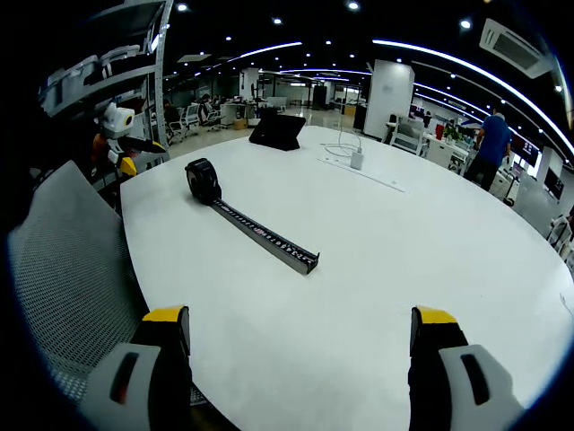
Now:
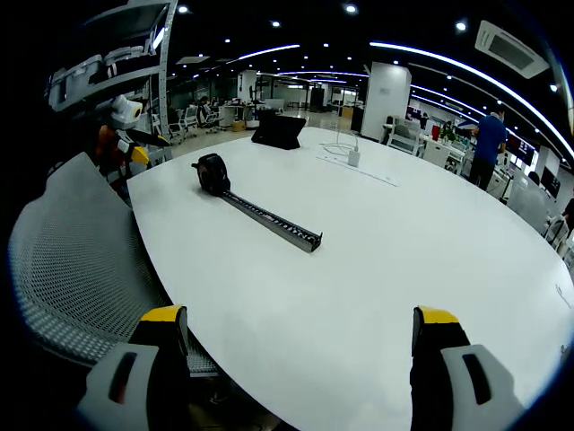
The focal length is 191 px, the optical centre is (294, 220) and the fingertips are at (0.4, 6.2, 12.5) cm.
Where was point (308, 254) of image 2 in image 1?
[304, 277]
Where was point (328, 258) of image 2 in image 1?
[326, 279]
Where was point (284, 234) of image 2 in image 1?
[278, 253]
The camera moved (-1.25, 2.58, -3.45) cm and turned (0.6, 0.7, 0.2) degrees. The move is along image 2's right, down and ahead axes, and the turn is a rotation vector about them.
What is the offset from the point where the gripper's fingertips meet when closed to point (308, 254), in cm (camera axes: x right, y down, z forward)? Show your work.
Match in image 1: (304, 277)
Lens distortion: small
Corrected for the turn = (304, 277) rotated by (-0.6, -0.7, -0.2) degrees = (302, 279)
Parallax in y = 279 - 254 = 25 px
Pixels from centre = 279 - 220 = 59 px
Depth = (focal length * move down - pixels from centre * move ahead) / parallax = (191 * 2.58 - 59 * (-3.45)) / 25 = (492.78 - (-203.55)) / 25 = 696.33 / 25 = 27.9 cm
Right of the camera = (x - centre x) * depth / focal length = (308 - 294) * 27.9 / 191 = 2.0 cm
Down from the camera = (y - centre y) * depth / focal length = (254 - 220) * 27.9 / 191 = 5.0 cm
Offset = (right, down, depth) - fingertips = (2.0, 5.0, 27.9) - (0.4, 6.2, 12.5) = (1.6, -1.2, 15.4) cm
Would closing now pinch that exact spot? no
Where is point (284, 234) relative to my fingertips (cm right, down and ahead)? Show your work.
Match in image 1: (278, 253)
Lens distortion: small
Corrected for the turn = (278, 253) rotated by (-0.6, -0.7, -0.2) degrees = (276, 255)
Parallax in y = 255 - 234 = 21 px
Pixels from centre = 255 - 220 = 35 px
Depth = (focal length * move down - pixels from centre * move ahead) / parallax = (191 * 2.58 - 35 * (-3.45)) / 21 = (492.78 - (-120.75)) / 21 = 613.53 / 21 = 29.2 cm
Right of the camera = (x - centre x) * depth / focal length = (284 - 294) * 29.2 / 191 = -1.5 cm
Down from the camera = (y - centre y) * depth / focal length = (234 - 220) * 29.2 / 191 = 2.1 cm
Offset = (right, down, depth) - fingertips = (-1.5, 2.1, 29.2) - (0.4, 6.2, 12.5) = (-1.9, -4.1, 16.7) cm
Would closing now pinch that exact spot? no
